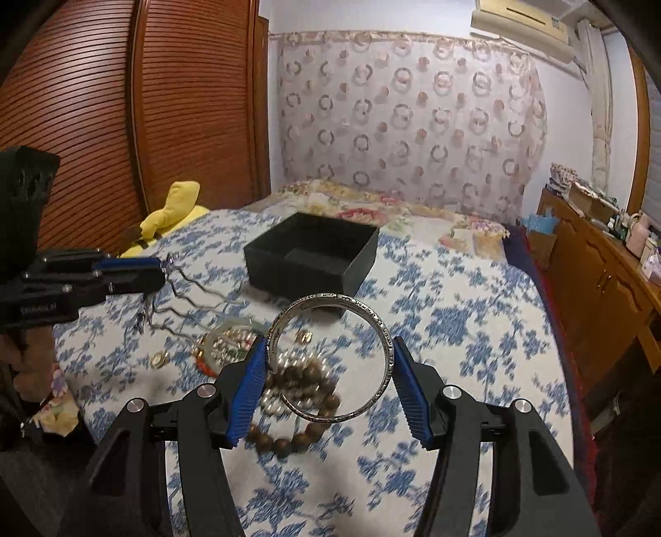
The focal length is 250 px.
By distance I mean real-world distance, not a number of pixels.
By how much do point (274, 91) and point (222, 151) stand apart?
52.79 inches

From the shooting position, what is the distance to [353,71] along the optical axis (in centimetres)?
156.8

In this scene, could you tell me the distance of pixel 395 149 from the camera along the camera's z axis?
6.071ft

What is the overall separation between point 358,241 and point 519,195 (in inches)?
80.82

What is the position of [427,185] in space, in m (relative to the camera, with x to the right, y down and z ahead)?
(0.819, -0.782, 1.917)

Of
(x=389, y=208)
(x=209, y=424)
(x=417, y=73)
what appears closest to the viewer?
(x=209, y=424)

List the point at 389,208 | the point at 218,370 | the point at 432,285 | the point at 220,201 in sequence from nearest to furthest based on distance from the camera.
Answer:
the point at 218,370 < the point at 432,285 < the point at 220,201 < the point at 389,208

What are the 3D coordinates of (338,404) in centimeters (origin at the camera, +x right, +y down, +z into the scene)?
(0.7, 9.7, 18.1)

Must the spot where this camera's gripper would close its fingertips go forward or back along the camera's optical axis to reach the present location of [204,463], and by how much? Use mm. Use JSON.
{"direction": "back", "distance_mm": 84}

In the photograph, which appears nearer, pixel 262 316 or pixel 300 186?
pixel 262 316

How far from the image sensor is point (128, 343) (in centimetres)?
22.4

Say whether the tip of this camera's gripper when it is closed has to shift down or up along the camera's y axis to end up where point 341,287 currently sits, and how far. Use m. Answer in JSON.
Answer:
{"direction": "up", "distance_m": 0.028}

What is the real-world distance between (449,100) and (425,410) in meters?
2.176

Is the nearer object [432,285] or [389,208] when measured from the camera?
[432,285]

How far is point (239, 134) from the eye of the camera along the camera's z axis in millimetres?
1135

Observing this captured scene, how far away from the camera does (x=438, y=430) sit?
0.203 ft

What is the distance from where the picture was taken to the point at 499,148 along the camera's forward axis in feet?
4.826

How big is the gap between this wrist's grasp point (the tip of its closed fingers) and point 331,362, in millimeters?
106

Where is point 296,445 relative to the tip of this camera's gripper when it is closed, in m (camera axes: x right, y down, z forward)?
(-0.025, 0.083, 0.025)

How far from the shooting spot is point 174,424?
6.0 cm

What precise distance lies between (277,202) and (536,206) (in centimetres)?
206.7

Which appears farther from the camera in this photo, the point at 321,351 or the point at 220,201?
the point at 220,201

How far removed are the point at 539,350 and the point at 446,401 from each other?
0.262m

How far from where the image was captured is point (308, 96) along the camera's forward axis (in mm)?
1805

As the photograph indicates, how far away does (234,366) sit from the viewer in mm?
90

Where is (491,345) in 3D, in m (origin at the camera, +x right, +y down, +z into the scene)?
(0.179, 0.074, 0.233)

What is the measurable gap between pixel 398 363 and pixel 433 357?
15.2cm
